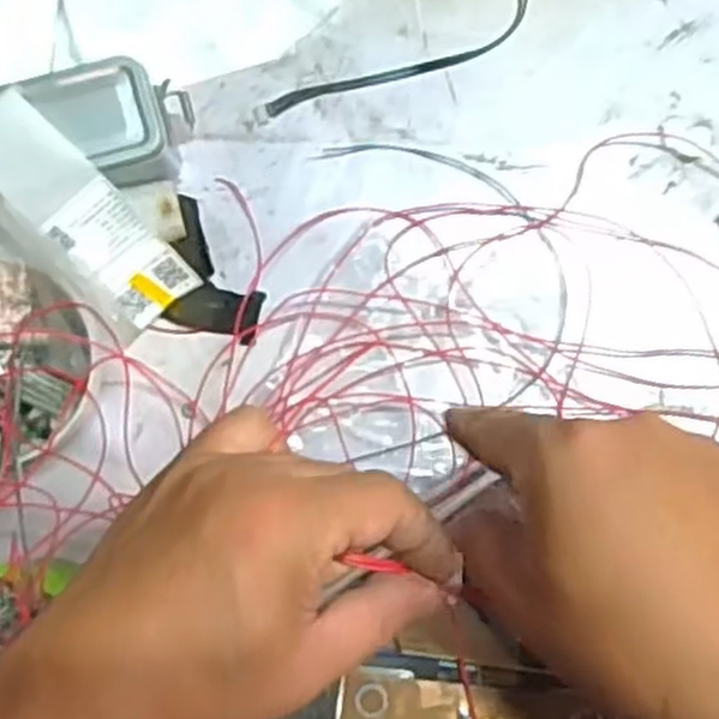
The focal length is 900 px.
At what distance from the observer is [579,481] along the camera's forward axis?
264mm

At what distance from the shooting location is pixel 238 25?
22.44 inches

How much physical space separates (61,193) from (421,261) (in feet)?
0.69

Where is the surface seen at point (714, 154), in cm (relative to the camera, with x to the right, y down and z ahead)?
(22.9, -13.2, 56.3)

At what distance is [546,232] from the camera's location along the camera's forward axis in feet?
1.84

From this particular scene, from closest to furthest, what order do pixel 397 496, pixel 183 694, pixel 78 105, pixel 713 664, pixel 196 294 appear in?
pixel 713 664 < pixel 183 694 < pixel 397 496 < pixel 78 105 < pixel 196 294

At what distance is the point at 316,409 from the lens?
0.55 m

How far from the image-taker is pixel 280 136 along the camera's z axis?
57.1 cm

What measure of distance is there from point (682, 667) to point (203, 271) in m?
0.40

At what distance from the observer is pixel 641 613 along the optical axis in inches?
9.56

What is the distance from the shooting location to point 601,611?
0.813 feet

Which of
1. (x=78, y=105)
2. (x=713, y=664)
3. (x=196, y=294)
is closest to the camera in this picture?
(x=713, y=664)

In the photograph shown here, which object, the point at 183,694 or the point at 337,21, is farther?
the point at 337,21

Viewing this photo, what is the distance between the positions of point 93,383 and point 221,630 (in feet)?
0.83

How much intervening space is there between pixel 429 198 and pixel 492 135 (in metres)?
0.06

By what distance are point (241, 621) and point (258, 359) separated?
0.27 m

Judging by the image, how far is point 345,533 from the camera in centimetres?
30.0

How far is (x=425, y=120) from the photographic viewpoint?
0.57 m

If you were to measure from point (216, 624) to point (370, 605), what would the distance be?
0.207 feet

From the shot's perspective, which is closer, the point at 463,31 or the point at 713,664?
the point at 713,664

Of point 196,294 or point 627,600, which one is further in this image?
point 196,294

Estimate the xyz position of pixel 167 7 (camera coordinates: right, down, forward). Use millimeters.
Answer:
(-118, -218, 563)

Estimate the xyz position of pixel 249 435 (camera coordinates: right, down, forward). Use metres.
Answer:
(-0.043, 0.029, 0.355)
